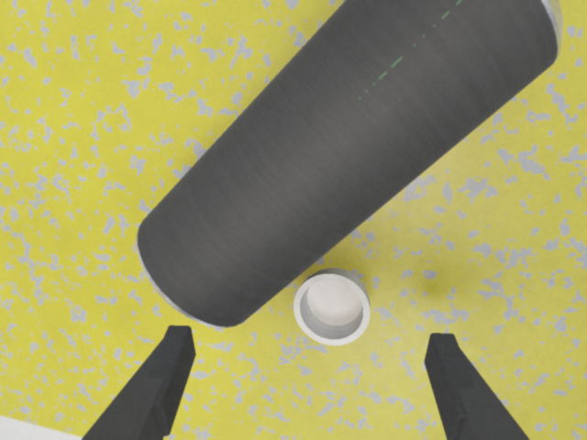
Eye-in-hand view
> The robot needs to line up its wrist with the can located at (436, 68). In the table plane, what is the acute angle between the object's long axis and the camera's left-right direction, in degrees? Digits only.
44
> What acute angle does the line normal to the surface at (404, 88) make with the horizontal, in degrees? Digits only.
78
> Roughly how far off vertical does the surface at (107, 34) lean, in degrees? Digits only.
90
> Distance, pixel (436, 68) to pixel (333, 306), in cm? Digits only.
10.3
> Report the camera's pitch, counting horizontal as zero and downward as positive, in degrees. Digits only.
72
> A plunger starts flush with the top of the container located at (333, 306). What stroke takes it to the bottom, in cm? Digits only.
1.0
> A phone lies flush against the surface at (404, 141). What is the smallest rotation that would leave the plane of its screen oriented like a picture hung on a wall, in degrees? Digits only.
56
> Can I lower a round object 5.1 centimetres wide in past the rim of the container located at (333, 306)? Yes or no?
no
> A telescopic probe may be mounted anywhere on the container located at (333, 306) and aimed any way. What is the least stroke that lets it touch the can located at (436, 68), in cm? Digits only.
0.8
